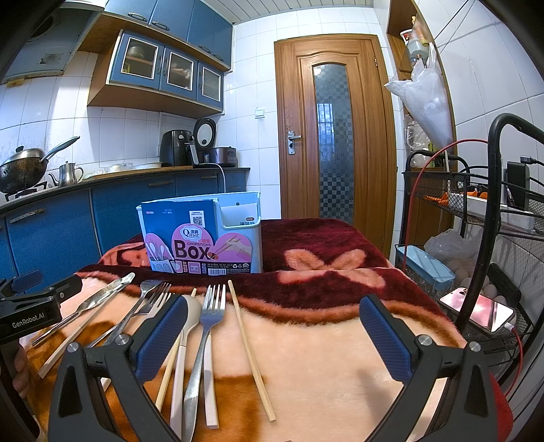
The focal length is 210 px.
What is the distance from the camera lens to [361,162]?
1.315m

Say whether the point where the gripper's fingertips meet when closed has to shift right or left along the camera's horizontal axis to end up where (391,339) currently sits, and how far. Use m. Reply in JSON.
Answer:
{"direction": "right", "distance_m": 0.048}

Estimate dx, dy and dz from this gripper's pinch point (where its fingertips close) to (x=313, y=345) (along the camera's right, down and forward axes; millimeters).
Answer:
(33, 55, 26)

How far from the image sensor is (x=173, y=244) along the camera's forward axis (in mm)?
272

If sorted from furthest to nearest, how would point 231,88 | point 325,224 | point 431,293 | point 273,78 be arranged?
1. point 231,88
2. point 273,78
3. point 325,224
4. point 431,293

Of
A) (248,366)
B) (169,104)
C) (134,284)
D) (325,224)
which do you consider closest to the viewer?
(248,366)

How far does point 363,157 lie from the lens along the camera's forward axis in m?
1.299

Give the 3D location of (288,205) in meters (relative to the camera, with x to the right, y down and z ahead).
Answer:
(0.121, -0.232, 1.585)

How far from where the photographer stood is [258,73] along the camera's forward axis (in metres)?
1.349

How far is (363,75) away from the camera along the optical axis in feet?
3.557

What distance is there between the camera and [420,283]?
0.368m

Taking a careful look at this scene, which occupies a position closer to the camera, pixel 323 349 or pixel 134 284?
pixel 323 349

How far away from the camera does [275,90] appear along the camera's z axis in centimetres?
135.9

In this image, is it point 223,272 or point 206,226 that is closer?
point 206,226

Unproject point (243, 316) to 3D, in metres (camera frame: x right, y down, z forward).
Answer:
(-0.029, 0.080, 0.197)

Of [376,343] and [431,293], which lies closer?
[376,343]

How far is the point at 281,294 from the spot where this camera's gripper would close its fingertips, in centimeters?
10.9

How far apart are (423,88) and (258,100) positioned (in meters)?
1.334

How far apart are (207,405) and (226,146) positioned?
181.2cm

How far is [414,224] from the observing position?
929mm

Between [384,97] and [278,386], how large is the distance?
167.4 cm

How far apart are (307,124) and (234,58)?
0.996 metres

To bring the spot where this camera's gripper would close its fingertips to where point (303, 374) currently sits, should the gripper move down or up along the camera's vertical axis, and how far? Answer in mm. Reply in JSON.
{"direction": "down", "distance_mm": 63}

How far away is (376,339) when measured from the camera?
82mm

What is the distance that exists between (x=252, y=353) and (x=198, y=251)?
16.9cm

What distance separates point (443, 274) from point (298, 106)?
145.6 centimetres

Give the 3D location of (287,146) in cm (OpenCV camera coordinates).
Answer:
(10.8, -66.9, 145.3)
